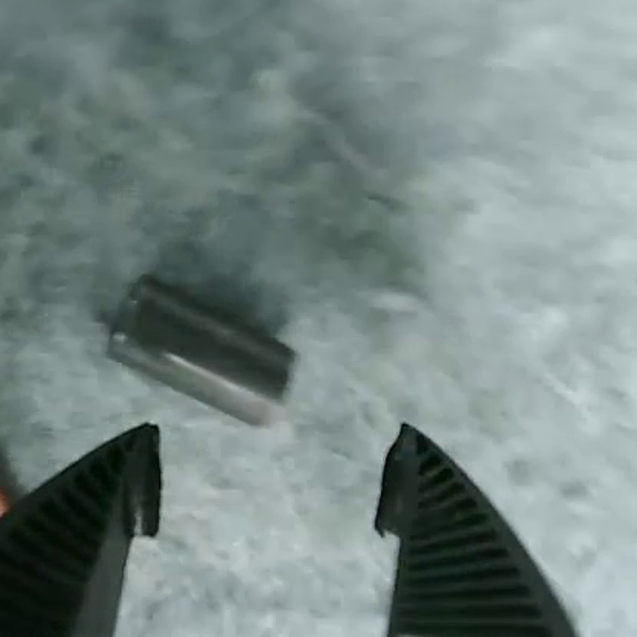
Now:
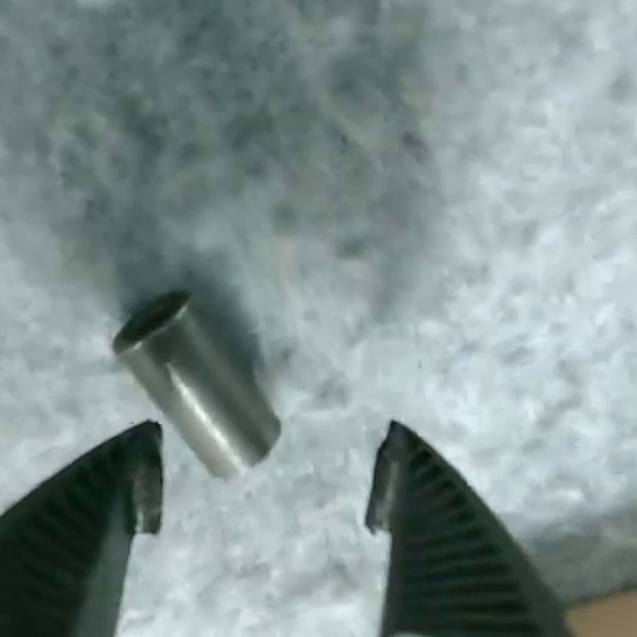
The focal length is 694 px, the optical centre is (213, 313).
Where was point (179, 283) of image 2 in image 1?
hidden
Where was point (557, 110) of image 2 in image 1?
out of view
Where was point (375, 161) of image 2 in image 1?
[578, 404]
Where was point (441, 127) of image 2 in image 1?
[629, 371]
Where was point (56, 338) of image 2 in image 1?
[327, 577]
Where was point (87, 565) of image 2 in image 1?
on the gripper
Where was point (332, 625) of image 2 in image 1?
out of view
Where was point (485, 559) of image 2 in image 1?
on the gripper
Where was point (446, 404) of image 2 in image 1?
out of view
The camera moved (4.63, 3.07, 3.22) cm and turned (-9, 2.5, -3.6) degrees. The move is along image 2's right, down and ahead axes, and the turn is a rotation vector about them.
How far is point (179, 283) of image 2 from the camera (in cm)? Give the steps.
Same point in image 1: hidden, so can't triangulate
Depth: about 13.7 cm
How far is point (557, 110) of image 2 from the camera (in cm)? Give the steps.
Same point in image 1: out of view, so can't triangulate
Depth: about 14.5 cm
